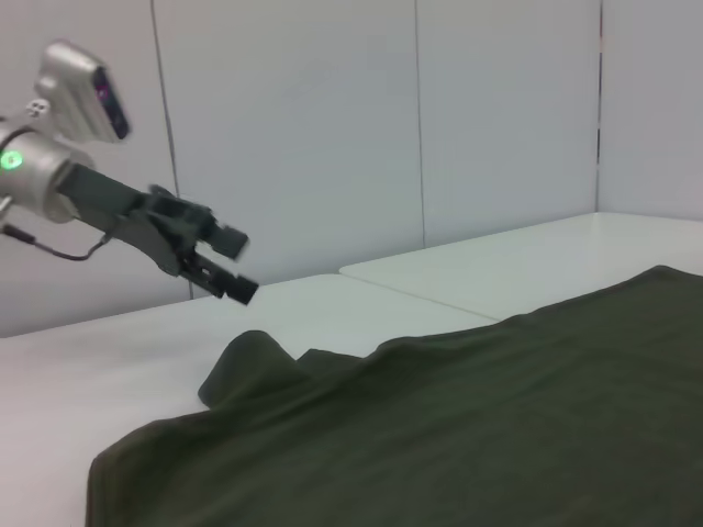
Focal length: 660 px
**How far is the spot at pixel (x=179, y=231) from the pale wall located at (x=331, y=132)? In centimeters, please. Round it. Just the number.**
44

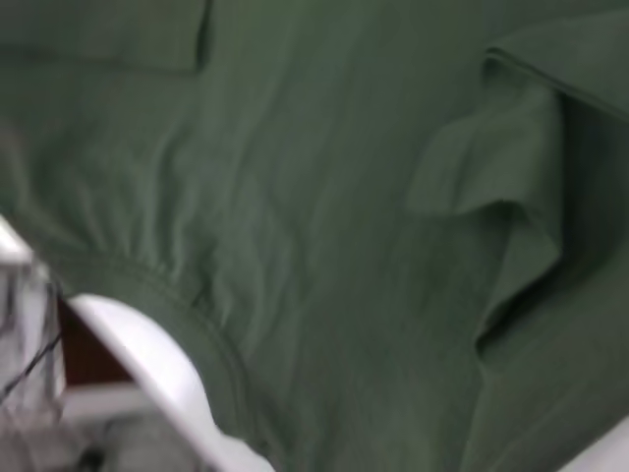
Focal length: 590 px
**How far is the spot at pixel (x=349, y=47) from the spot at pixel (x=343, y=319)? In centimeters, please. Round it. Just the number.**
13

